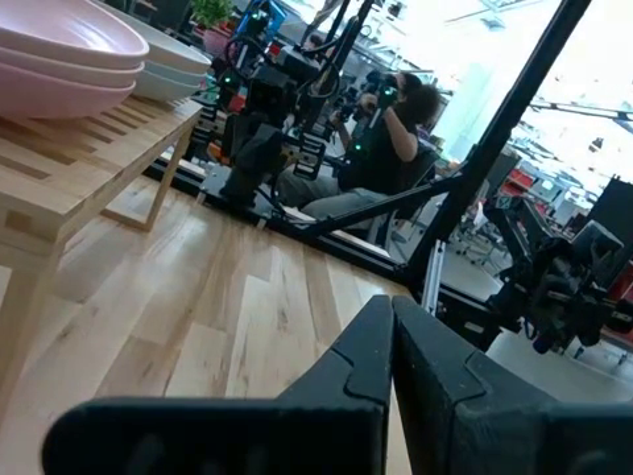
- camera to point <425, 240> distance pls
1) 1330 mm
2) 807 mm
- 2) 807 mm
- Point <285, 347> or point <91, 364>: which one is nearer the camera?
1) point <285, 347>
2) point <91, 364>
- 2) point <91, 364>
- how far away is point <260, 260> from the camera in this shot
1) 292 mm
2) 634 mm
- 2) 634 mm
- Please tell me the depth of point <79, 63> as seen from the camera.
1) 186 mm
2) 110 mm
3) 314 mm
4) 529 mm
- 1) 186 mm
